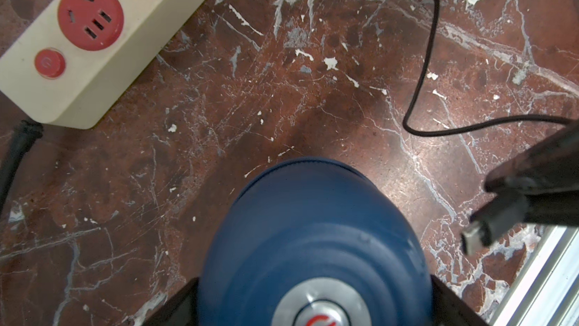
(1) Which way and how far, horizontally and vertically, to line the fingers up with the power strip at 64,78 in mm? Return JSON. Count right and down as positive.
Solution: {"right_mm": -149, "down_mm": -62}
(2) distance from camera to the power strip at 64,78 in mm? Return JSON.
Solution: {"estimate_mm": 143}
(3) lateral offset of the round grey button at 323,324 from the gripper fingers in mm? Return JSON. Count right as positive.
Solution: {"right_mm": 3}
